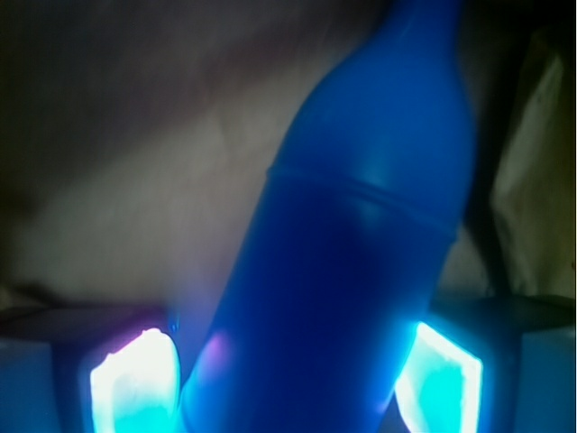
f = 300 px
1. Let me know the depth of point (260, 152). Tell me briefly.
The distance from the camera to point (260, 152) is 3.0 inches.
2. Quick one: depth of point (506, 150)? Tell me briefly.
The camera sees point (506, 150) at a depth of 3.1 inches.
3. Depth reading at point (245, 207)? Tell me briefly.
The distance from the camera to point (245, 207) is 3.0 inches.
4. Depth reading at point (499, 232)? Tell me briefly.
The distance from the camera to point (499, 232) is 3.2 inches.
